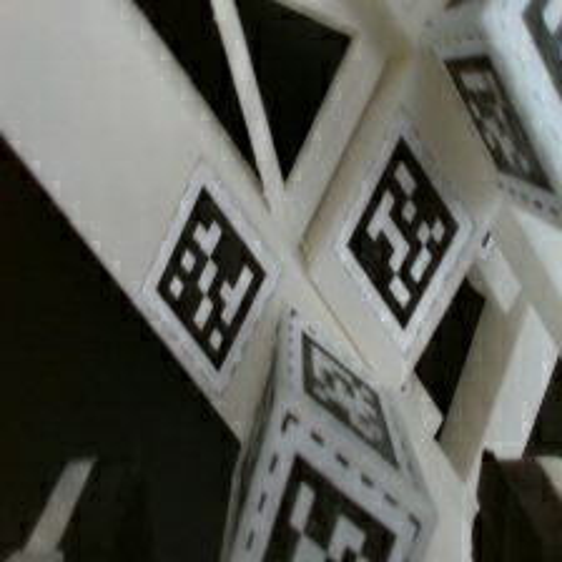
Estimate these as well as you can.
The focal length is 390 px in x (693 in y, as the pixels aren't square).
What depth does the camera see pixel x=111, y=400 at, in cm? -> I'd say 20.9cm.
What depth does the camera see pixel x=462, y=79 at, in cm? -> I'd say 8.7cm.
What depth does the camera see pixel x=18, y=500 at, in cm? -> I'd say 21.6cm.
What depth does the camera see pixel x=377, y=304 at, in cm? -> I'd say 10.6cm.
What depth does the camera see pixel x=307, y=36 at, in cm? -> I'd say 18.7cm.
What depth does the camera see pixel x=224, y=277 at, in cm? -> I'd say 10.4cm.
